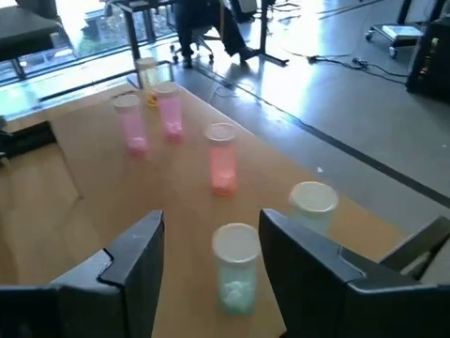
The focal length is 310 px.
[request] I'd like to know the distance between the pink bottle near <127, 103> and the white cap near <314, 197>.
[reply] It comes to 20.3 centimeters.
